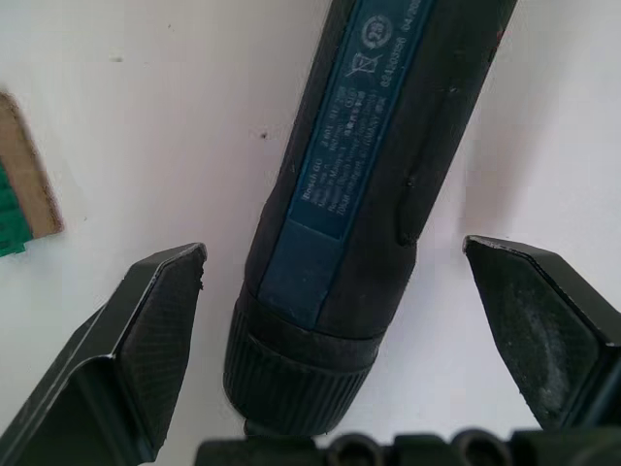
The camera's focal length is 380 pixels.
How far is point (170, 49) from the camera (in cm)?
10.2
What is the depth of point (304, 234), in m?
0.080
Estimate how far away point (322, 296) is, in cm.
8.1
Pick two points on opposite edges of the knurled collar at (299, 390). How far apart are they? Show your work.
Actual size ≈ 3.3 cm
Edge pixels: (227, 358), (345, 410)
Apparent size = √((345 - 227)² + (410 - 358)²) = 129 px
